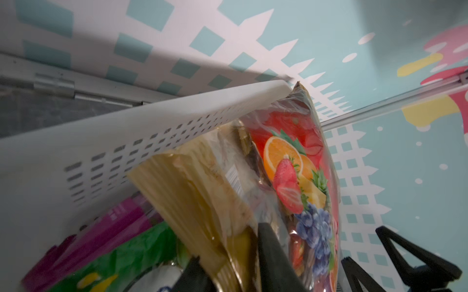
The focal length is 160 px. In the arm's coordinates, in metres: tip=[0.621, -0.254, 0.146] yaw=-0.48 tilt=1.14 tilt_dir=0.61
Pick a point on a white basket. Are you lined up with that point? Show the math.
White basket: pixel (65, 164)
Going straight down, the gripper lands at: (236, 233)
Error right in the picture ≈ -0.081 m
Error up in the picture ≈ 0.029 m
Picture right, in the arm's axes = (cos(yaw), sin(yaw)) = (cos(-0.48), sin(-0.48)) = (0.887, -0.462)
Picture up, in the arm's axes = (-sin(yaw), cos(yaw)) = (0.462, 0.887)
Move = error right · picture right + error up · picture up = -0.081 · (0.887, -0.462) + 0.029 · (0.462, 0.887) = (-0.058, 0.063) m
Target = tip + move = (0.621, -0.254) + (-0.058, 0.063) = (0.563, -0.191) m
Distance to move = √((-0.058)² + 0.063²) = 0.086 m
Lined up (within 0.02 m)? 0.086 ≥ 0.02, so no
